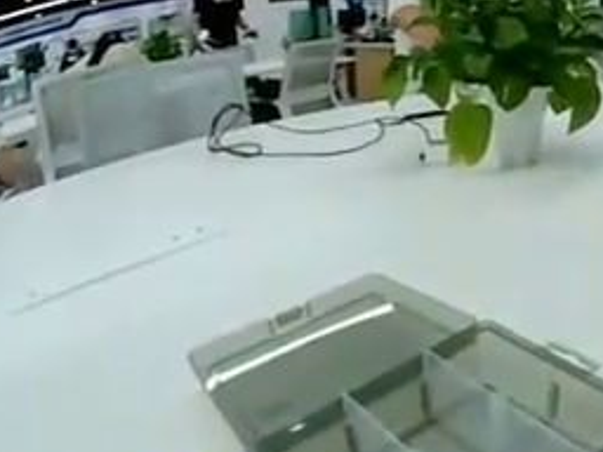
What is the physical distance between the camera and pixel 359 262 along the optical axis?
0.48 m

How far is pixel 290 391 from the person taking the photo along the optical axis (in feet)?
0.92

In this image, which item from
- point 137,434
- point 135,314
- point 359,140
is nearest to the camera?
point 137,434

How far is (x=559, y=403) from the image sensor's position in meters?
0.24

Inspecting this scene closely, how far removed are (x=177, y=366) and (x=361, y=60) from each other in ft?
14.80

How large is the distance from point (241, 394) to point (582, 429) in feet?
0.66

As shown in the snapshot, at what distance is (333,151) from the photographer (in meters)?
0.89

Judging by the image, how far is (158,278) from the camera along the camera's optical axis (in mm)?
514

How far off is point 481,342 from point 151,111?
3.516ft

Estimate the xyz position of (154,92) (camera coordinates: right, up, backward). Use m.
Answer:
(-0.383, 0.318, -1.170)

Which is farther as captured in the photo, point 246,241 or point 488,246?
point 246,241

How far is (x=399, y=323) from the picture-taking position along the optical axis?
32.6 centimetres

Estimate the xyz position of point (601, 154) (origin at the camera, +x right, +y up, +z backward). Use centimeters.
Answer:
(50.6, 13.4, -73.6)

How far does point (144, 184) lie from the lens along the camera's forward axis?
0.87 meters

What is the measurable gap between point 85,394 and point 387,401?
243mm

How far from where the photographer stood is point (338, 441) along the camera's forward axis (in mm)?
248

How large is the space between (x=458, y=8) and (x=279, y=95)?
2535 millimetres

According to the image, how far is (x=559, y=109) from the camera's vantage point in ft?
2.19

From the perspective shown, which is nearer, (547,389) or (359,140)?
(547,389)

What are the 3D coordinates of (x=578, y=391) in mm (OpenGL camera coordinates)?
(142, -90, -222)

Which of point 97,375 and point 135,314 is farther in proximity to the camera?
point 135,314

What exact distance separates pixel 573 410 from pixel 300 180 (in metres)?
0.57

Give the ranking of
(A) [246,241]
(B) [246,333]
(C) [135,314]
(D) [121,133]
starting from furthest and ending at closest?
(D) [121,133]
(A) [246,241]
(C) [135,314]
(B) [246,333]
